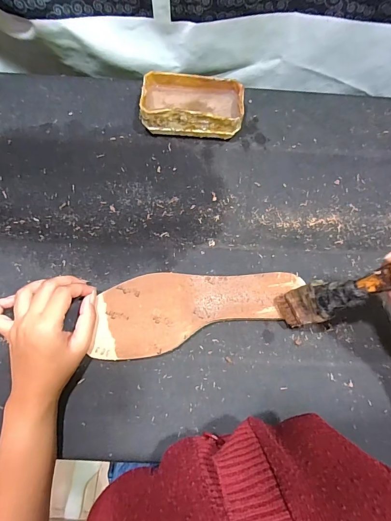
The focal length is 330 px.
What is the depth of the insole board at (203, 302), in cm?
35.9
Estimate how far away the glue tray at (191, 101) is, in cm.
42.0
